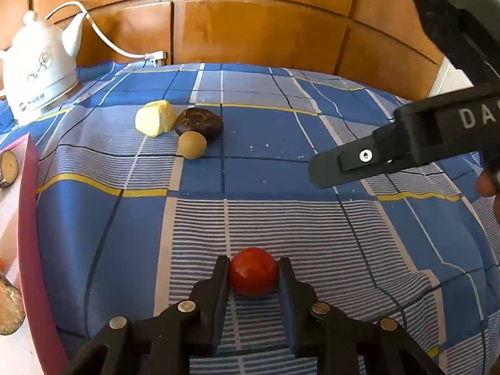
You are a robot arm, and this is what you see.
**Question:** Working right-to-left across the frame, which of the pale yellow fruit chunk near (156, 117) and the small red round fruit near (252, 269) gets handled last, the pale yellow fruit chunk or the small red round fruit near (252, 269)?
**Answer:** The pale yellow fruit chunk.

**Question:** Stretching a string straight from the camera to each, which of the dark brown round fruit near (195, 119) or the small red round fruit near (252, 269) needs less string?
**Answer:** The small red round fruit.

**Question:** When the wrist drifts left in the image from above the pale yellow fruit chunk, is it going toward or away from the small red round fruit near (252, 269)?
**Answer:** Away from.

**Question:** If the small red round fruit near (252, 269) were put where the pale yellow fruit chunk is and the pale yellow fruit chunk where the small red round fruit near (252, 269) is, would the pale yellow fruit chunk be moving toward the camera?
**Answer:** Yes.

**Question:** Scanning the photo from top to bottom, do you reach the pale yellow fruit chunk after the small red round fruit near (252, 269)?
**Answer:** No.

**Question:** Taking image rows numbered from the bottom, is the row of the pale yellow fruit chunk minus the row of the small red round fruit near (252, 269) positive or negative?
**Answer:** Positive.

